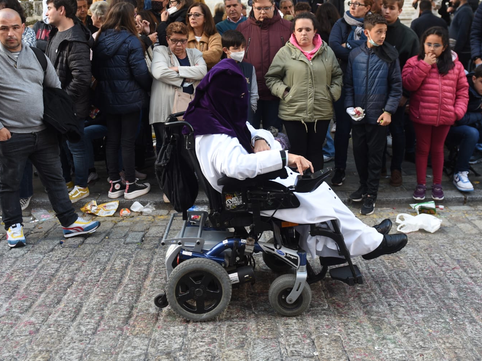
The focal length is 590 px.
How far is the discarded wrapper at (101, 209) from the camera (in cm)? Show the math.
Edges: (81, 207), (117, 209)
Physical size ~ 36.5 cm
Size in the image = sqrt((117 - 81)**2 + (209 - 207)**2) = 36 px
Depth = focal length * physical size / size in the image = 590 * 36.5 / 36 = 598.2 cm
